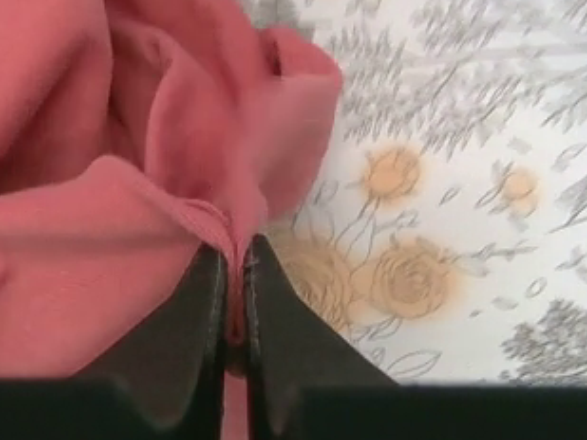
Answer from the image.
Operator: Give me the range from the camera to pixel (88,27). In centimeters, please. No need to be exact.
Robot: 20 centimeters
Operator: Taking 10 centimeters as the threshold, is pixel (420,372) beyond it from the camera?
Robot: Yes
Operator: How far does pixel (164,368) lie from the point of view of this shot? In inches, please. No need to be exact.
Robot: 3 inches
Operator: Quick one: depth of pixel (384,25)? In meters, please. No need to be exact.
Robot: 0.27 meters
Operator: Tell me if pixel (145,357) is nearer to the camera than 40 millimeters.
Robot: No
